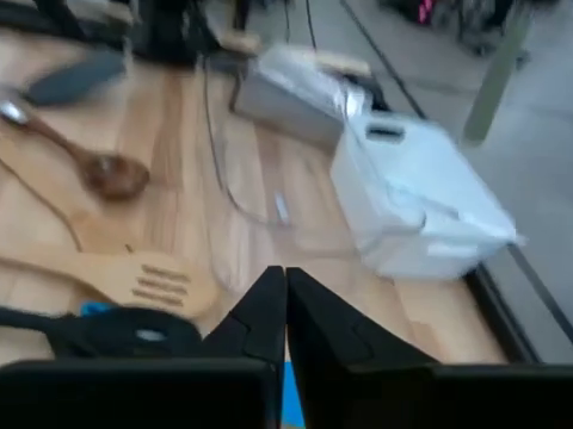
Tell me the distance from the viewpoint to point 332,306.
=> 3.1 in
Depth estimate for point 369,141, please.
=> 20.2 in
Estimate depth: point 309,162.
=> 20.8 in
